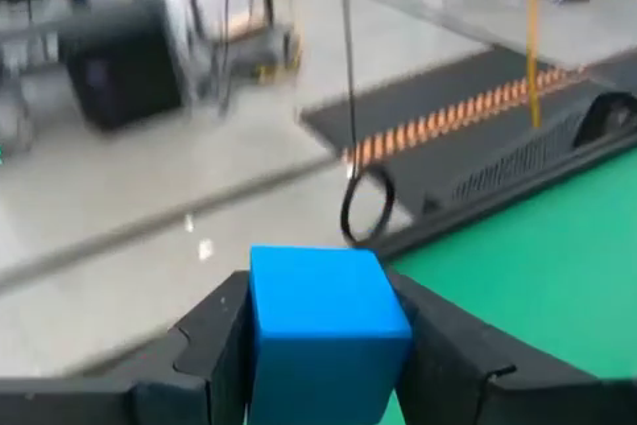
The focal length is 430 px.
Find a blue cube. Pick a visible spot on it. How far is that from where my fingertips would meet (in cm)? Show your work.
Where the fingertips would meet: at (316, 295), depth ~ 11.0 cm
Blue cube: at (323, 325), depth ~ 8.0 cm
Ahead = object depth - fingertip depth = 8.0 - 11.0 = -3.0 cm
Right of the fingertips ~ -0.1 cm
Down from the fingertips ~ 0.0 cm
Straight-line distance = sqrt(ahead**2 + right**2 + down**2) = sqrt((-3.0)**2 + (-0.1)**2 + 0.0**2) = 3.0 cm
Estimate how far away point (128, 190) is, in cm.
184.2
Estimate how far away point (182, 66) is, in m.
2.388
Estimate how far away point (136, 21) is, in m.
1.897
